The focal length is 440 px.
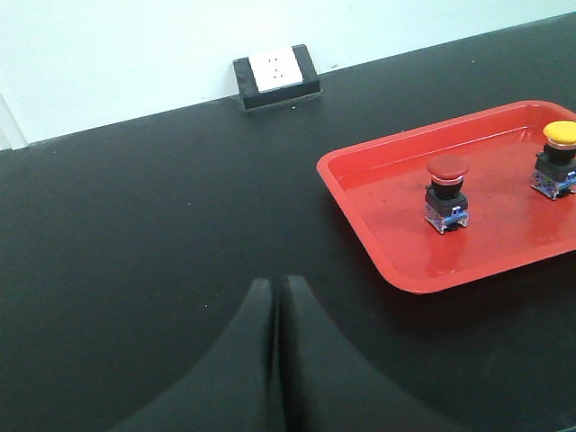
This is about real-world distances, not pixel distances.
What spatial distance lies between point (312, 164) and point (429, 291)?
0.966ft

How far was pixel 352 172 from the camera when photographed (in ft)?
1.909

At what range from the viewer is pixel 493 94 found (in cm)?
70.7

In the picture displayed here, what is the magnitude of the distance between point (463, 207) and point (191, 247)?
300 millimetres

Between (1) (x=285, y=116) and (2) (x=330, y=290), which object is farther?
(1) (x=285, y=116)

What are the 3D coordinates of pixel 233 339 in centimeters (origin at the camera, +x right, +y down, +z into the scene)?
(-0.9, 2.7, 8.5)

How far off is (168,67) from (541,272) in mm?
694

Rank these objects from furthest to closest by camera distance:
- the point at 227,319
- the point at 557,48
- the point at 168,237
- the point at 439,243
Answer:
the point at 557,48, the point at 168,237, the point at 439,243, the point at 227,319

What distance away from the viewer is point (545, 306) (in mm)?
379

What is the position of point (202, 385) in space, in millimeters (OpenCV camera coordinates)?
(-12, 29, 69)

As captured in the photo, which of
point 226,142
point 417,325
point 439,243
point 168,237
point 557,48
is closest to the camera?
point 417,325

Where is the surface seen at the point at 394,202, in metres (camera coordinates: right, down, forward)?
(0.134, 0.007, 0.522)

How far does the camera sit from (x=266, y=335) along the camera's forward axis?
0.288 feet

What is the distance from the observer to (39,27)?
29.86 inches

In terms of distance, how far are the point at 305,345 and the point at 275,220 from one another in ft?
1.480

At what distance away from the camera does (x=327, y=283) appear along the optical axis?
1.442 feet

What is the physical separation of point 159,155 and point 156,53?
0.715 ft

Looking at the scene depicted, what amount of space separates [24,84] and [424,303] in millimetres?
770

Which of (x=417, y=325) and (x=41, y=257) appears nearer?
(x=417, y=325)

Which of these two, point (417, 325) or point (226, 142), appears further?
point (226, 142)

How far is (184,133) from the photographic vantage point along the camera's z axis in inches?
30.83

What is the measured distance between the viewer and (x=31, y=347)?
437 millimetres

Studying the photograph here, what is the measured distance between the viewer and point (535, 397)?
32.1cm
